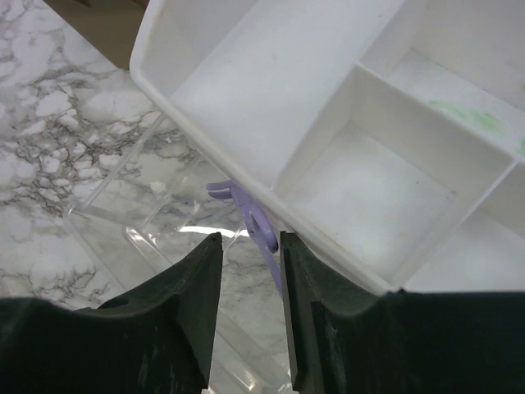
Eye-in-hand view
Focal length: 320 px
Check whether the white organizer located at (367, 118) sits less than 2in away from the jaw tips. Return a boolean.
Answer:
False
